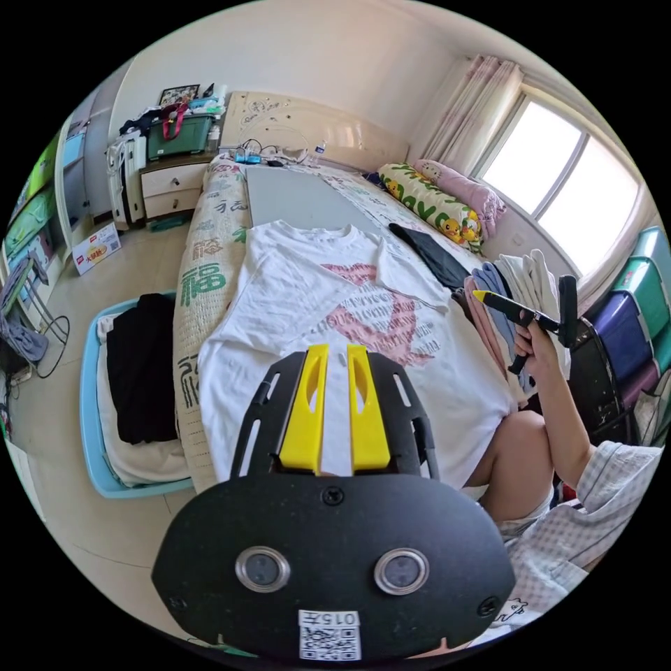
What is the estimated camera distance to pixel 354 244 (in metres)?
0.548

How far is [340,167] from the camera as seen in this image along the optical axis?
1.627 meters

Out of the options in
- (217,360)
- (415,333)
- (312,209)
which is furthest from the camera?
(312,209)

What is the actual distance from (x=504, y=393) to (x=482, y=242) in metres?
1.756

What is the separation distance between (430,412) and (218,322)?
1.276 ft

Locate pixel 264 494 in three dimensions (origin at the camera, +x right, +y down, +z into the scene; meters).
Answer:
(-0.021, 0.045, 0.044)

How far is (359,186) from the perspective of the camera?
1223 millimetres

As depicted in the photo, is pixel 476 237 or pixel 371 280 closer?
pixel 371 280

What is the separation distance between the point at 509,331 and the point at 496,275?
17.8cm

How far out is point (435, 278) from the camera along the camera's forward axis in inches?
25.28

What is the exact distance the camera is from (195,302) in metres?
0.301

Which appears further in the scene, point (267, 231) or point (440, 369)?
point (267, 231)

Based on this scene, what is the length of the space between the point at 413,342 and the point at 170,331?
0.644m

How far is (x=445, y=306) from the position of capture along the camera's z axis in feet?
1.608

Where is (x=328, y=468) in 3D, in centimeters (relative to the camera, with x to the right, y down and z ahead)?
(-1.0, 15.7, 21.1)

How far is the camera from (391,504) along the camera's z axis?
0.042 metres

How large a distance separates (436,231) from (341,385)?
142.9 cm

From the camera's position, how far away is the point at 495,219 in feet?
3.779

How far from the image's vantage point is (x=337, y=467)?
21.6 cm

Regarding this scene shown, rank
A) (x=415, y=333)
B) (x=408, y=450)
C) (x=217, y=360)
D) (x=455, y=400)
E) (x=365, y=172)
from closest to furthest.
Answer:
(x=408, y=450)
(x=217, y=360)
(x=455, y=400)
(x=415, y=333)
(x=365, y=172)

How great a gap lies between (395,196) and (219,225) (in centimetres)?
157.1

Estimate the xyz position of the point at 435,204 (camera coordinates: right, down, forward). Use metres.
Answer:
(0.742, -1.036, 1.161)

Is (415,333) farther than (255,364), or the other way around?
(415,333)
